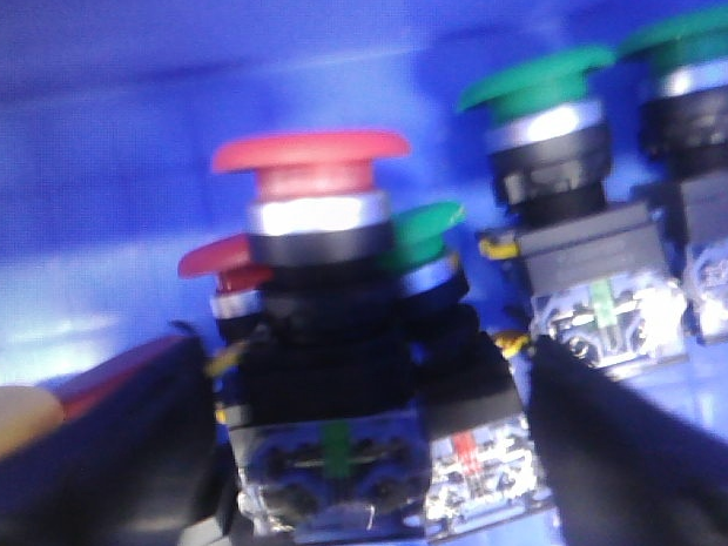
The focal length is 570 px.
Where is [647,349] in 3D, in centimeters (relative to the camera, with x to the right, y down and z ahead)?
(6.8, 1.8, 14.1)

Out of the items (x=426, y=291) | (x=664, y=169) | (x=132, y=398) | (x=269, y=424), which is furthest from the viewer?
(x=664, y=169)

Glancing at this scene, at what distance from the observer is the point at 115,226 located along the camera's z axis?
16.2cm

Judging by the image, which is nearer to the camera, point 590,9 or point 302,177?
point 302,177

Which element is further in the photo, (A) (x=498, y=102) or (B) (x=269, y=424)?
(A) (x=498, y=102)

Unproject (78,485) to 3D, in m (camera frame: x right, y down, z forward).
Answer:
(-0.033, 0.025, 0.069)

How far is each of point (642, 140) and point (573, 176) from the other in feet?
0.09

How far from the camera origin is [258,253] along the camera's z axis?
109mm

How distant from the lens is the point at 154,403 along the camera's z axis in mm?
89

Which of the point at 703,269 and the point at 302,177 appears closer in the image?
the point at 302,177

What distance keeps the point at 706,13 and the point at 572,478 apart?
0.11m

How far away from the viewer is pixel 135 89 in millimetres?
157

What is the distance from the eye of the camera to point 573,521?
95 millimetres

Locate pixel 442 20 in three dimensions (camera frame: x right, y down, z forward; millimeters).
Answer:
(20, -64, 144)

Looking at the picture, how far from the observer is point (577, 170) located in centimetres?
13.6

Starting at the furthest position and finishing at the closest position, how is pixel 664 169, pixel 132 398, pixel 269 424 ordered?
pixel 664 169 → pixel 269 424 → pixel 132 398

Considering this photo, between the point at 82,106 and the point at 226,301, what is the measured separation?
0.07 meters

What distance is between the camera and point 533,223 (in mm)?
141

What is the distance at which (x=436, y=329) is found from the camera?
13.7 cm

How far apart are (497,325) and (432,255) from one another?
0.04 m

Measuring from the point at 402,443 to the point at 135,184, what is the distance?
0.10m

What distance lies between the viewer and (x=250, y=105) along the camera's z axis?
16.0cm
